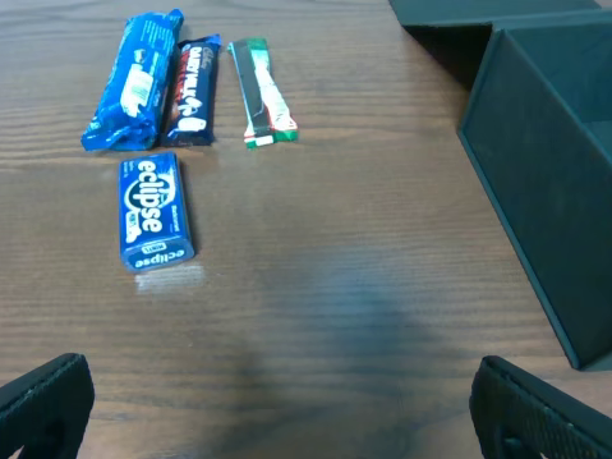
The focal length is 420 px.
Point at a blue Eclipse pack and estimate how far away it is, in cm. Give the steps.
Position in the image: (156, 242)
Edge pixels: (119, 217), (185, 206)
Apparent size = sqrt((185 - 119)^2 + (217 - 206)^2) = 67 px
Actual size: about 3.9 cm
Depth = focal length * actual size / apparent size = 420 * 3.9 / 67 = 24.4 cm
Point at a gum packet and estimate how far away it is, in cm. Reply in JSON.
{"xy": [270, 123], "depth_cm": 30.4}
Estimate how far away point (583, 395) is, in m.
0.193
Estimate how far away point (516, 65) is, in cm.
22.8
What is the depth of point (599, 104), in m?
0.290
